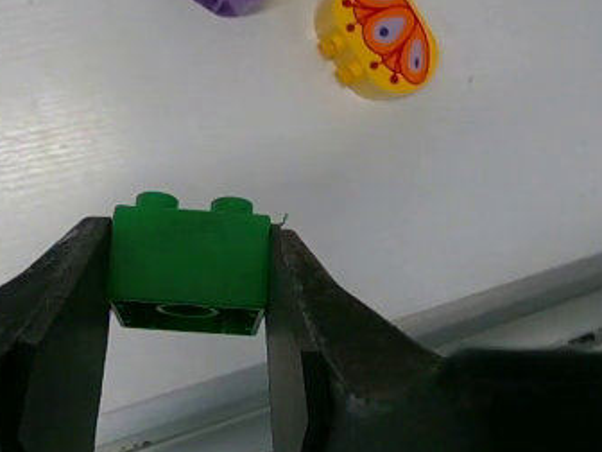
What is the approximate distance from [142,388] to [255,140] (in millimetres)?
134

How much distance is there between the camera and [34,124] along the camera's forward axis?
321 millimetres

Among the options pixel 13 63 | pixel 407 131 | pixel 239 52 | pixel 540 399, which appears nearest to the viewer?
pixel 540 399

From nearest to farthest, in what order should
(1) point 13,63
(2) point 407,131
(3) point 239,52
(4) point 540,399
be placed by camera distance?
(4) point 540,399 < (1) point 13,63 < (3) point 239,52 < (2) point 407,131

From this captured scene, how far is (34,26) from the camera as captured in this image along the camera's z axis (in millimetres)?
318

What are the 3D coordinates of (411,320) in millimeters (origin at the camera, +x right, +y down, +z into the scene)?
(56, 48, 381)

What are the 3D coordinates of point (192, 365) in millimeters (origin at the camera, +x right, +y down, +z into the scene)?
(-54, 68, 351)

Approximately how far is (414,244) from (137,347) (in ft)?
0.495

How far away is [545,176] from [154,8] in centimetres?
22.6

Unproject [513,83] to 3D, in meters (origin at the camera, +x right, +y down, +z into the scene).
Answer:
(0.113, -0.077, 0.386)

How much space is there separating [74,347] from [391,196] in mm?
280

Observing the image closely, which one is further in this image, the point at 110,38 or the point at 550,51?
the point at 550,51

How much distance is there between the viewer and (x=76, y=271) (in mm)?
109

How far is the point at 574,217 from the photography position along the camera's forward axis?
1.315 feet

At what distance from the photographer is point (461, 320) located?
0.389 m

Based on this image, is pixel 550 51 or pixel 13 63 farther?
pixel 550 51

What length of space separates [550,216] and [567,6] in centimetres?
11.4

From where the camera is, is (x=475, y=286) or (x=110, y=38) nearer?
(x=110, y=38)

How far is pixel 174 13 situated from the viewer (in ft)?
1.099

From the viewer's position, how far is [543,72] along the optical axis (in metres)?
0.390

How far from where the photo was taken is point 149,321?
152mm

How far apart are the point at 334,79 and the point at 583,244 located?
16.5cm

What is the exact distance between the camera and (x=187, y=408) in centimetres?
35.4
